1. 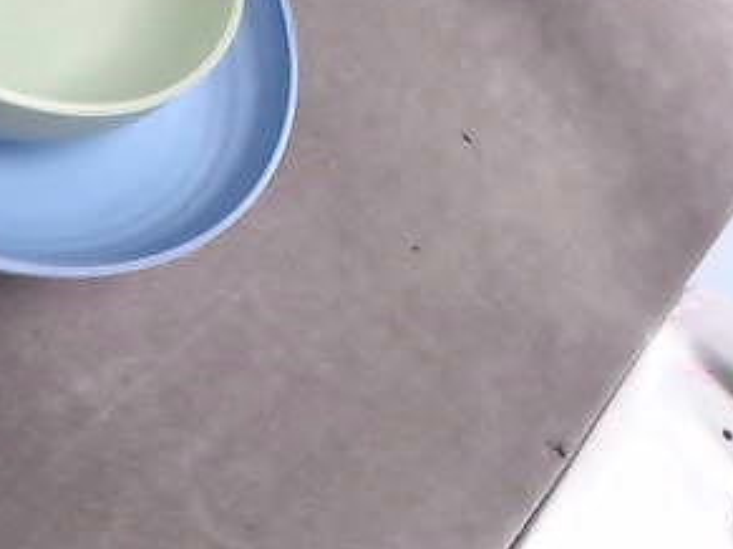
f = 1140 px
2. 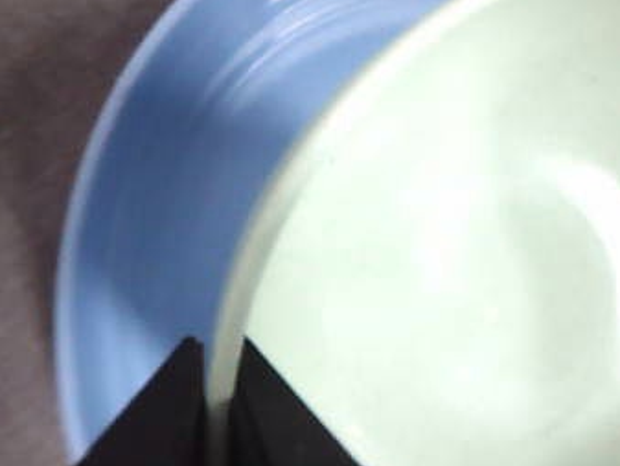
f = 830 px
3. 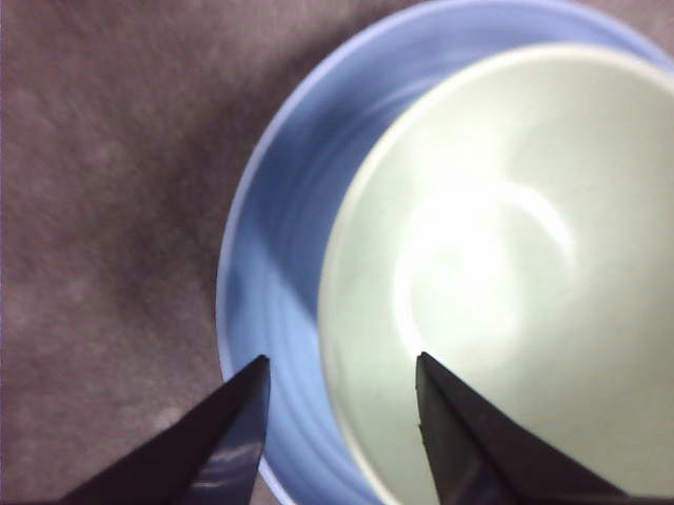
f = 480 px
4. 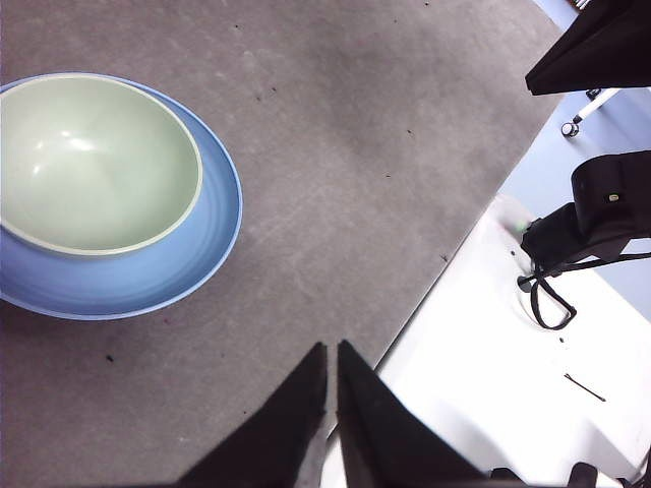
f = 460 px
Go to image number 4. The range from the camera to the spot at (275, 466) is 0.070m.
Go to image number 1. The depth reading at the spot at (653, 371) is 0.533m.
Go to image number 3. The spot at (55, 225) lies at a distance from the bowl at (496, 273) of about 0.153m.
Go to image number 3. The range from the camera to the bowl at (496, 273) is 0.181m.
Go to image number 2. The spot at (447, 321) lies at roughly 0.173m from the camera.
